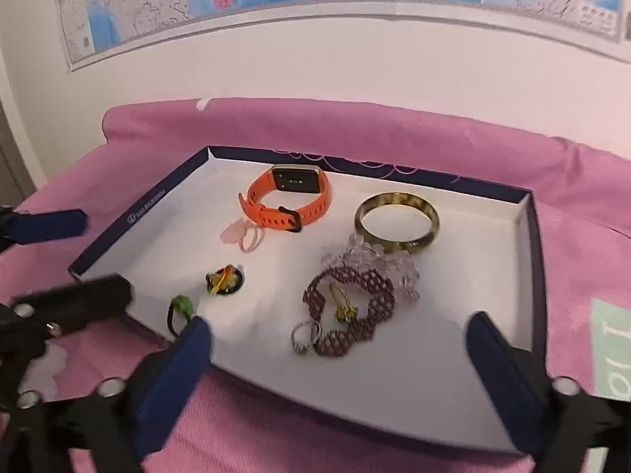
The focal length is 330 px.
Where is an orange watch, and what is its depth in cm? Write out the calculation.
Position in the image: (285, 177)
Edges: (253, 222), (324, 172)
Apparent size = √((324 − 253)² + (222 − 172)²) = 87 px
True size ≈ 6.9 cm
Depth = focal length × true size / apparent size = 330 × 6.9 / 87 = 26.2 cm
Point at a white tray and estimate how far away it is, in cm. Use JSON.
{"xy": [411, 383], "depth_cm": 15.3}
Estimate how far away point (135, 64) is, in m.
0.421
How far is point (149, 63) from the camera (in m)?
0.410
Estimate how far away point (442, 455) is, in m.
0.115
